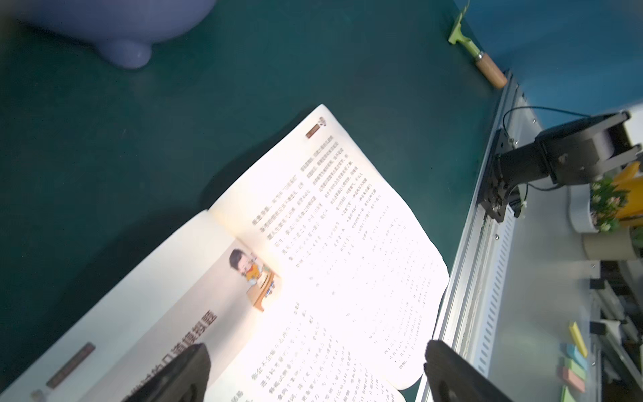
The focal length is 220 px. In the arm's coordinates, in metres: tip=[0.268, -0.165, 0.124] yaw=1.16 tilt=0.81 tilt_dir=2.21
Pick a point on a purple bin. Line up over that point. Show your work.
Purple bin: at (121, 25)
Spot straight below the gripper: (267, 302)
Gap right in the image ≈ -0.103 m
Gap up in the image ≈ 0.160 m
Image right, in the arm's axes = (cos(yaw), sin(yaw)) = (cos(1.16), sin(1.16)) = (0.399, 0.917)
Image up, in the arm's axes = (-sin(yaw), cos(yaw)) = (-0.917, 0.399)
Move = gap right × image right + gap up × image up = -0.103 × (0.399, 0.917) + 0.160 × (-0.917, 0.399) = (-0.188, -0.031) m
New position = tip + move = (0.268, -0.165) + (-0.188, -0.031) = (0.080, -0.196) m
Distance to move = √((-0.188)² + (-0.031)²) = 0.191 m
Already lined up (within 0.02 m)? 0.191 ≥ 0.02, so no
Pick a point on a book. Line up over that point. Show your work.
Book: at (302, 277)
Spot straight below the gripper: (267, 302)
Gap right in the image ≈ 0.036 m
Gap up in the image ≈ 0.015 m
Image right, in the arm's axes = (cos(yaw), sin(yaw)) = (cos(1.16), sin(1.16)) = (0.399, 0.917)
Image up, in the arm's axes = (-sin(yaw), cos(yaw)) = (-0.917, 0.399)
Move = gap right × image right + gap up × image up = 0.036 × (0.399, 0.917) + 0.015 × (-0.917, 0.399) = (0.001, 0.039) m
New position = tip + move = (0.268, -0.165) + (0.001, 0.039) = (0.269, -0.126) m
Distance to move = √(0.001² + 0.039²) = 0.039 m
Already lined up (within 0.02 m)? 0.039 ≥ 0.02, so no
